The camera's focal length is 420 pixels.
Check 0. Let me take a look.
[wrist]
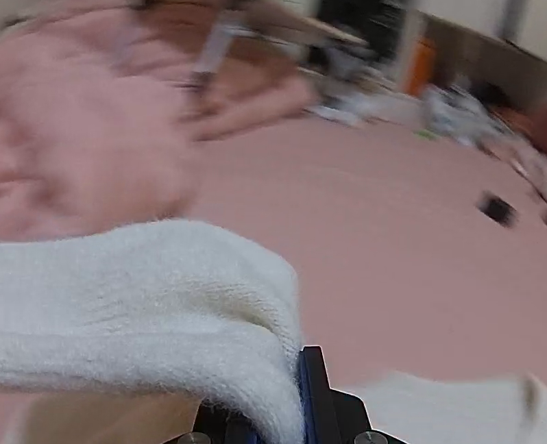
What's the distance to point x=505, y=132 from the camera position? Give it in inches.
50.3

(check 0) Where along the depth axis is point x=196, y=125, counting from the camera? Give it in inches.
30.4

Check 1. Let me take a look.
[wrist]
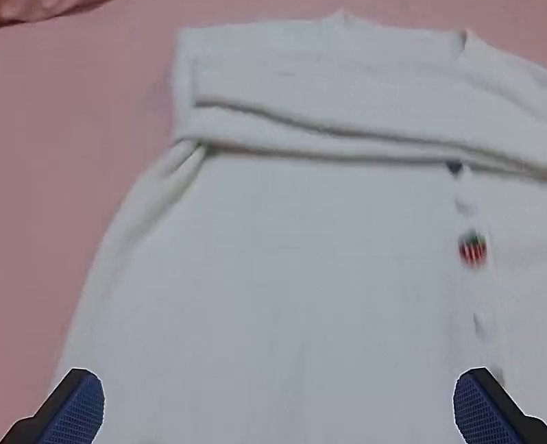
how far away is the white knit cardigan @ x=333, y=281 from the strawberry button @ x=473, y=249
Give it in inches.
4.1

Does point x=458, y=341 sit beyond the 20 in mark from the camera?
Nope.

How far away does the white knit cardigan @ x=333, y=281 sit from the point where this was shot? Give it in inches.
9.9

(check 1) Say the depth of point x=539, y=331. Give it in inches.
9.0

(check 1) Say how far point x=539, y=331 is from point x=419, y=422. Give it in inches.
4.2

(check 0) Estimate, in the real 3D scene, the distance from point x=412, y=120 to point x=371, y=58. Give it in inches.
9.9

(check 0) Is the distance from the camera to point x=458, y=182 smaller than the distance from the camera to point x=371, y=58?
Yep.

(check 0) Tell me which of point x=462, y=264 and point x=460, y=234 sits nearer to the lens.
point x=462, y=264

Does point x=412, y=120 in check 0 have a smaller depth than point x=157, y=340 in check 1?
Nope.

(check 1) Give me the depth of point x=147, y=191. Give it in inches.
10.8

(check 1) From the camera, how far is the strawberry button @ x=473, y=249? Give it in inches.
10.5

